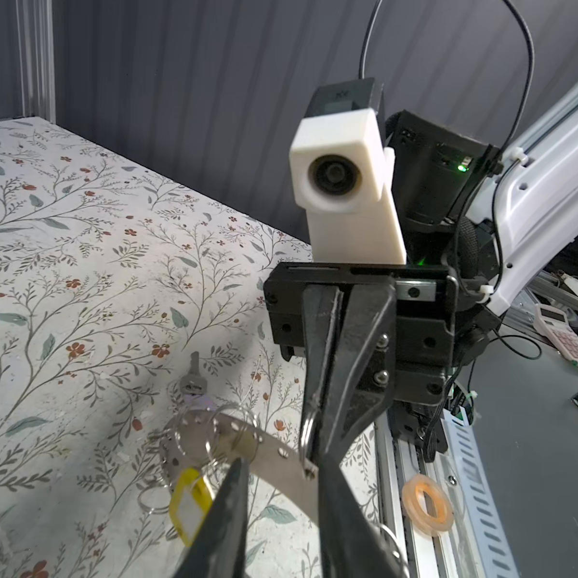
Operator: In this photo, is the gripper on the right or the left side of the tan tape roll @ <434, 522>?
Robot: left
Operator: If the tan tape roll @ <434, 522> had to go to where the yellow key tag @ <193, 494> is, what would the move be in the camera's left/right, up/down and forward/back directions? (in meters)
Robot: 0.172 metres to the left, 0.134 metres up, 0.184 metres back
